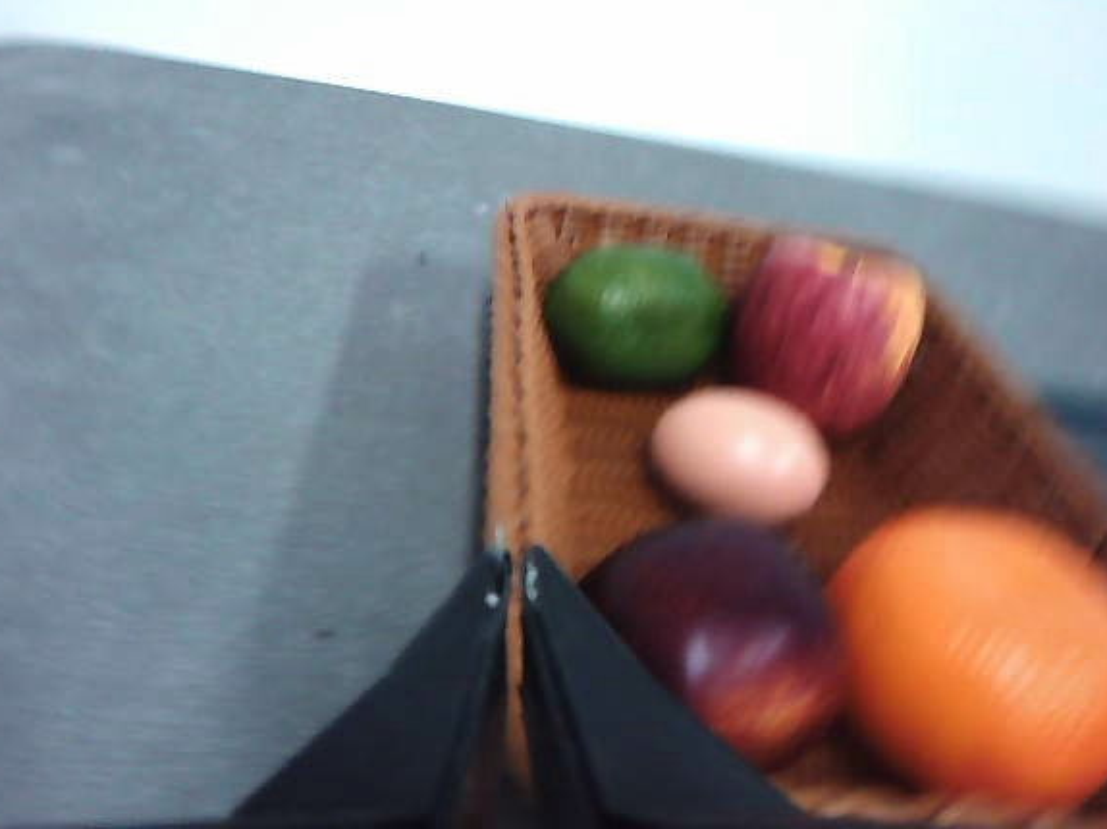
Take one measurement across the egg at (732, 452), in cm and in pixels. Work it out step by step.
Actual span ≈ 6.2 cm
Opposite edges: (650, 439), (830, 469)
Span in the image = sqrt((830 - 650)^2 + (469 - 439)^2) = 182 px
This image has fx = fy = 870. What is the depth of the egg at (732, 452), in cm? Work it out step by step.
Distance = focal length * actual span / span in the image = 870 * 6.2 / 182 = 29.6 cm
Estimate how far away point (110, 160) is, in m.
0.50
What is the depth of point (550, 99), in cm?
71.5
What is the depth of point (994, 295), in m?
0.57
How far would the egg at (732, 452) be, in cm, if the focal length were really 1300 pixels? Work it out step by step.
Distance = focal length * actual span / span in the image = 1300 * 6.2 / 182 = 44.3 cm
